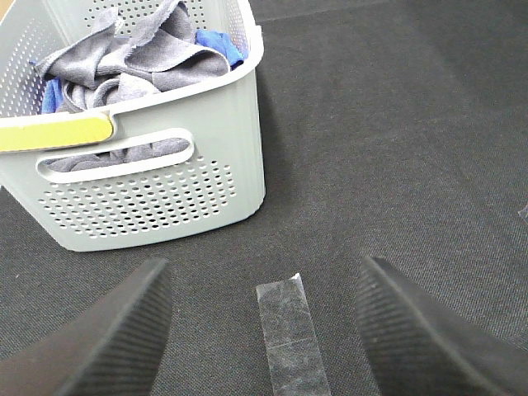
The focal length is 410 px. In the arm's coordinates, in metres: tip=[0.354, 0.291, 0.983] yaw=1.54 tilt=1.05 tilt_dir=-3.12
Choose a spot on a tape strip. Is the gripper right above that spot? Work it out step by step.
Tape strip: pixel (290, 334)
Where the gripper would land: below the picture
Gap right in the picture ≈ 0.008 m
Gap up in the picture ≈ 0.069 m
Picture right, in the arm's axes = (cos(yaw), sin(yaw)) = (cos(1.54), sin(1.54)) = (0.031, 1.000)
Picture up, in the arm's axes = (-sin(yaw), cos(yaw)) = (-1.000, 0.031)
Move = gap right × picture right + gap up × picture up = 0.008 × (0.031, 1.000) + 0.069 × (-1.000, 0.031) = (-0.069, 0.010) m
Goal = tip + move = (0.354, 0.291) + (-0.069, 0.010) = (0.285, 0.301) m
Length of the move = √((-0.069)² + 0.010²) = 0.070 m
Lined up (within 0.02 m)? 0.070 ≥ 0.02, so no
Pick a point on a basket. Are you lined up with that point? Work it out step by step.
Basket: pixel (166, 199)
Where the gripper would land: below the picture
Gap right in the picture ≈ -0.101 m
Gap up in the picture ≈ 0.173 m
Picture right, in the arm's axes = (cos(yaw), sin(yaw)) = (cos(1.54), sin(1.54)) = (0.031, 1.000)
Picture up, in the arm's axes = (-sin(yaw), cos(yaw)) = (-1.000, 0.031)
Move = gap right × picture right + gap up × picture up = -0.101 × (0.031, 1.000) + 0.173 × (-1.000, 0.031) = (-0.176, -0.096) m
Goal = tip + move = (0.354, 0.291) + (-0.176, -0.096) = (0.178, 0.195) m
Length of the move = √((-0.176)² + (-0.096)²) = 0.200 m
Lined up (within 0.02 m)? 0.200 ≥ 0.02, so no
